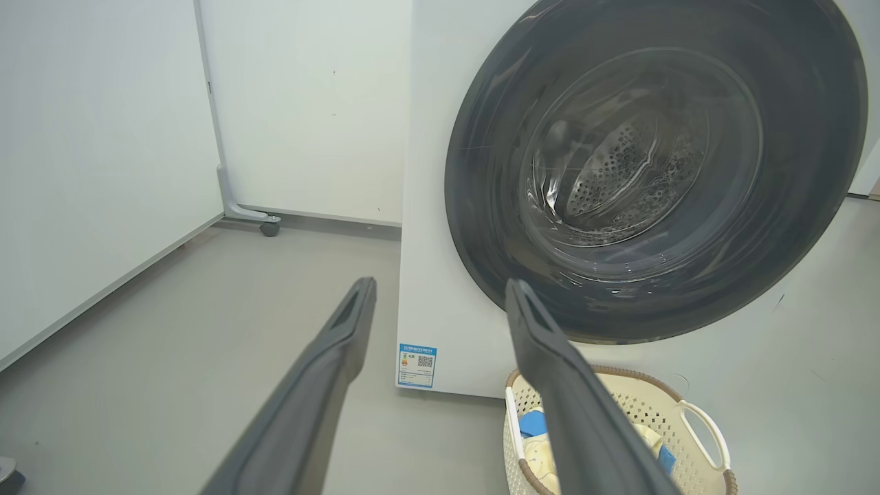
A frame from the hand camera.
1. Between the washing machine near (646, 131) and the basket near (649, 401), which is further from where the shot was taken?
the basket
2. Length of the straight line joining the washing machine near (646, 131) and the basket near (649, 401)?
425 millimetres
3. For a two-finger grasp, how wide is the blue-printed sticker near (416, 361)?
63 millimetres
